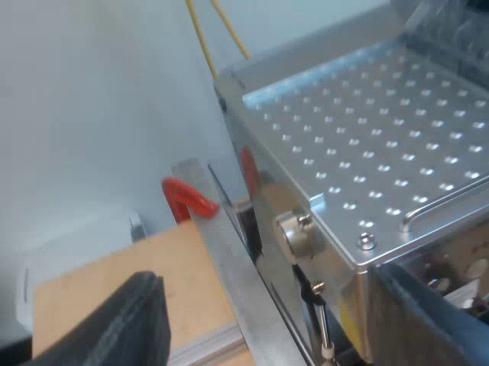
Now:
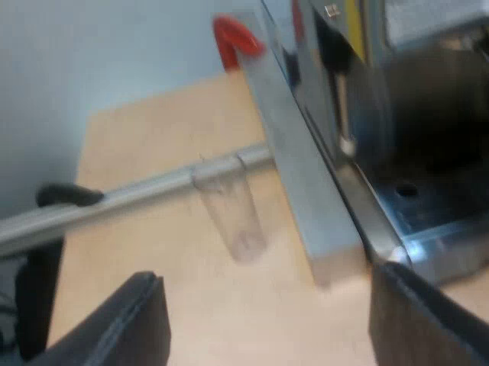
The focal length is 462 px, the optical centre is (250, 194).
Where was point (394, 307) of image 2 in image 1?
on the gripper
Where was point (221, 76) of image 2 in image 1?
[173, 230]
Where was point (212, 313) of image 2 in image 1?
out of view
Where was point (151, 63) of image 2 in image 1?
[96, 212]
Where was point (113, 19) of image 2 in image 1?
[53, 179]
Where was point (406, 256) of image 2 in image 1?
out of view
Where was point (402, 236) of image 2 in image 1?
out of view
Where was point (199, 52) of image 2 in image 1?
[144, 196]
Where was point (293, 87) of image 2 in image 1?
[253, 255]
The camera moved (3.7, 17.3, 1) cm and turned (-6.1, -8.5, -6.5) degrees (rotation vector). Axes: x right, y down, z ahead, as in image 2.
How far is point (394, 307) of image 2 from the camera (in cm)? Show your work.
Match in image 1: it moves with the camera, so can't triangulate
Estimated depth ≈ 9.9 cm
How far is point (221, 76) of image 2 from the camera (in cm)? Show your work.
Match in image 1: (173, 230)
Lens distortion: small
Corrected for the turn = (173, 230) rotated by (6.1, 8.5, 6.5) degrees = (241, 176)
Shift in y = 176 − 76 = 100 px
Pixels from centre = 176 − 194 = -18 px
Depth = (focal length × move down − pixels from centre × move ahead) ÷ shift = (462 × 17.3 − (-18) × 1) ÷ 100 = (7992.6 − (-18)) ÷ 100 = 8010.6 ÷ 100 = 80.1 cm
